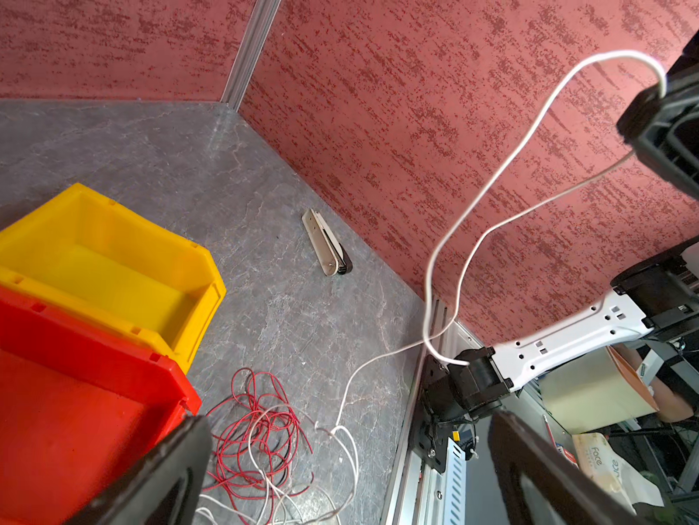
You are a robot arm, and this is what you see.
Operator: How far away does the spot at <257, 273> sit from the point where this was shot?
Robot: 19.0in
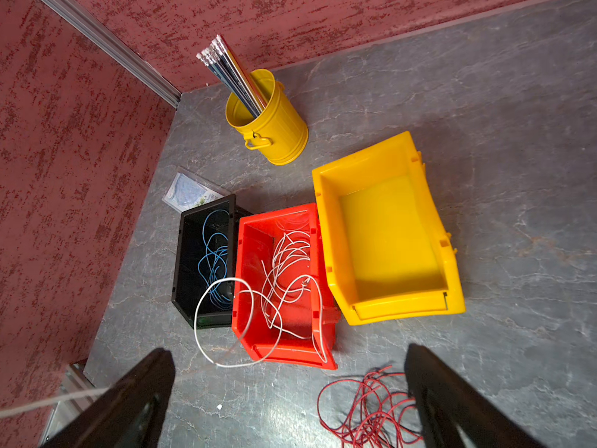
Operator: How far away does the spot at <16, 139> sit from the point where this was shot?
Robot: 18.7in
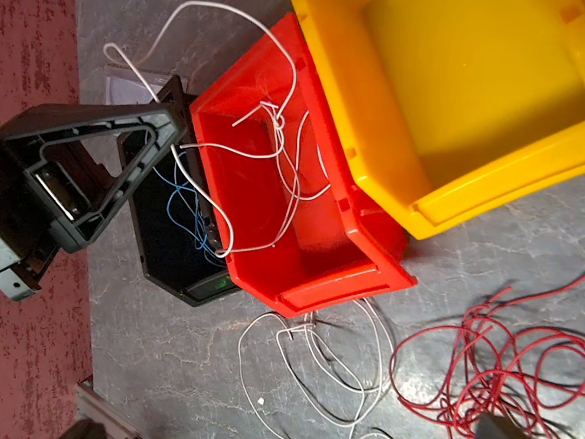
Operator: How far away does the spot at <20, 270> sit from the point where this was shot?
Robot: 7.3in
